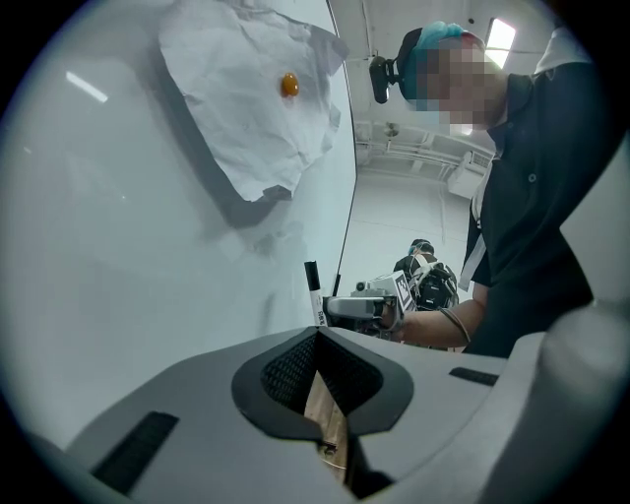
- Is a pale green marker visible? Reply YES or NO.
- NO
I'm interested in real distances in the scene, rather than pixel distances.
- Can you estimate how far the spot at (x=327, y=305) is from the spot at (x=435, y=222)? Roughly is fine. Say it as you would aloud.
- Two hundred sixty-six centimetres
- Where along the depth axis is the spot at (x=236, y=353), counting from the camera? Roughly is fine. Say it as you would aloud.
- Six centimetres
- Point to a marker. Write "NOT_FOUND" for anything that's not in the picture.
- (x=313, y=292)
